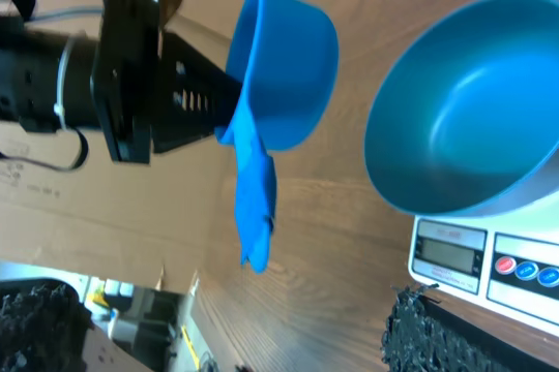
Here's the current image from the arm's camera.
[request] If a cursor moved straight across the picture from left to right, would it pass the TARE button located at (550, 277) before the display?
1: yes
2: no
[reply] 2: no
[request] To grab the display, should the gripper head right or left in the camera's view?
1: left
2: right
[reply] 2: right
